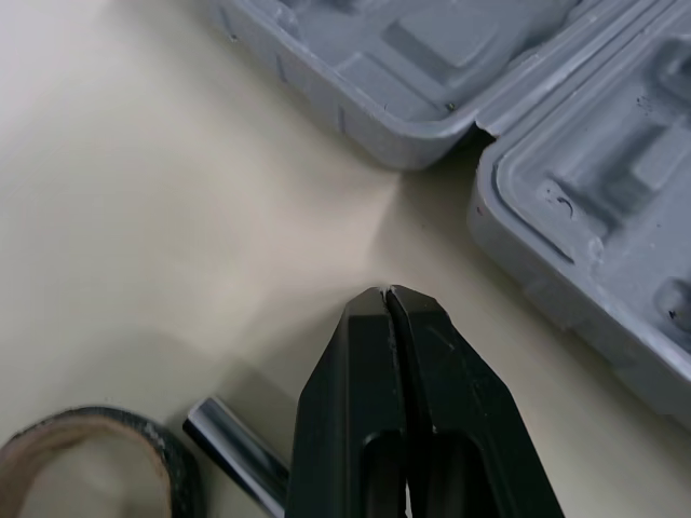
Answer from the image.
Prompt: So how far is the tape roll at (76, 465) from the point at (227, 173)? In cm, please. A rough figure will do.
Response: Approximately 7 centimeters.

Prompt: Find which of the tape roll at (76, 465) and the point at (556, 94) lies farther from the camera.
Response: That would be the point at (556, 94).

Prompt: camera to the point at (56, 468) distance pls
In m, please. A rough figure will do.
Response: Maybe 0.08 meters.

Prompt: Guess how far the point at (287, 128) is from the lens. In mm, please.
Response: Approximately 115 millimeters.

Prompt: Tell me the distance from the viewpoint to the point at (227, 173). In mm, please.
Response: About 111 millimeters from the camera.

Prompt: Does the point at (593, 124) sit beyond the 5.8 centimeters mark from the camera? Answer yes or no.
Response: yes

